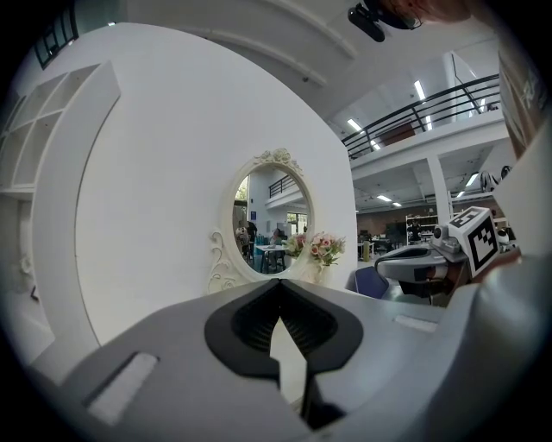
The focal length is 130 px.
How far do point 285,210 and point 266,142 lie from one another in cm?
38.4

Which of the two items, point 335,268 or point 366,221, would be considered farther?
point 366,221

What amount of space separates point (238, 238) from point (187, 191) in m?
0.284

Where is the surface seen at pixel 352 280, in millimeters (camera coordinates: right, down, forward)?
(640, 528, 961)

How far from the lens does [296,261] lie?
0.701 m

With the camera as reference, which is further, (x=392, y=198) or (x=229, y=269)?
(x=392, y=198)

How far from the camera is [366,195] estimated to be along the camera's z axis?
4369 millimetres

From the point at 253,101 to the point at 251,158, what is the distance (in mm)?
423

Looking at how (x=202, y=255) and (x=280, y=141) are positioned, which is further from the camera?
(x=280, y=141)

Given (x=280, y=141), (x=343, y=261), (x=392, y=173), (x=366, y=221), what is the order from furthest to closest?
(x=366, y=221), (x=392, y=173), (x=343, y=261), (x=280, y=141)

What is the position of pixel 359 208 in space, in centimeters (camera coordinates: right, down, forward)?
(410.4, -53.6, 588.6)

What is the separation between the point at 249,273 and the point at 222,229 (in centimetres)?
21.9

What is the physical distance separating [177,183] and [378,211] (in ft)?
24.885

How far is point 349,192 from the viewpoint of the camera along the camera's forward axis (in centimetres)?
107.7

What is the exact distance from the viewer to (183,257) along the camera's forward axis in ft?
1.394

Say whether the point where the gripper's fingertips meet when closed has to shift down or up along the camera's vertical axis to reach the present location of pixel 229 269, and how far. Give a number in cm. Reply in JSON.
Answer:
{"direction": "down", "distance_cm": 15.2}

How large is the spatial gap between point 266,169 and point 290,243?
0.406 metres

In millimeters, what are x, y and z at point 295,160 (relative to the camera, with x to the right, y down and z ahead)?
(100, -326, 678)

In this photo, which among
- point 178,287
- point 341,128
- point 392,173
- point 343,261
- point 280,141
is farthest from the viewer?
point 341,128

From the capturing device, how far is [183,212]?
0.439 meters

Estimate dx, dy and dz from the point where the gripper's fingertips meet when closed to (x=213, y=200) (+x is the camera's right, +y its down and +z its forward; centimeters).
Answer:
(-26.7, -12.9, 38.6)

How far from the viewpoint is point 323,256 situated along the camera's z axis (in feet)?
2.038

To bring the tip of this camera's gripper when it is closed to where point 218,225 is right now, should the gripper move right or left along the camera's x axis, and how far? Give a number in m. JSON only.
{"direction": "left", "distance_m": 0.242}

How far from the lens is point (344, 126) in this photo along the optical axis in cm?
408.6

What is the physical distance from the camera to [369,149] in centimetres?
249.1

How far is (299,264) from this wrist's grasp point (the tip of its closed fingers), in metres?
0.616

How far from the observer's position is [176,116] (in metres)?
0.423
